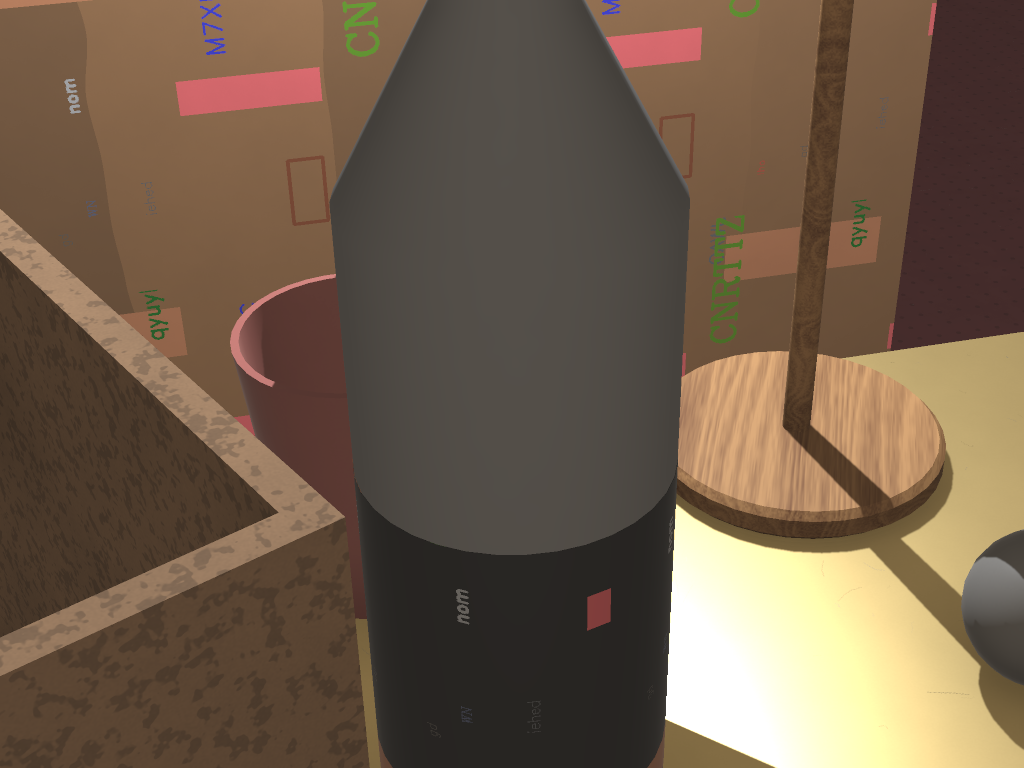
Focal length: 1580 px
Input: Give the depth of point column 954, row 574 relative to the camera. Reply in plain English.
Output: Somewhere near 61.9 cm.
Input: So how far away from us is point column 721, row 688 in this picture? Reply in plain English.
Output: The depth is 56.9 cm.
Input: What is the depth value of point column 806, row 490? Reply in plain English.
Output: The camera is 64.3 cm from point column 806, row 490.
